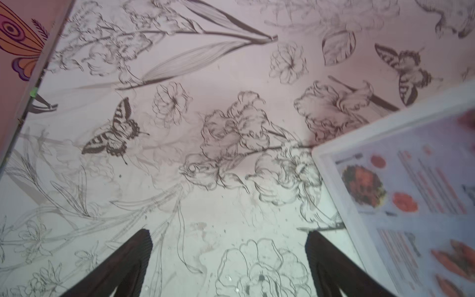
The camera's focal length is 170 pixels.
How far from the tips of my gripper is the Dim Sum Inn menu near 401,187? Around 14.6 cm, I'd say.
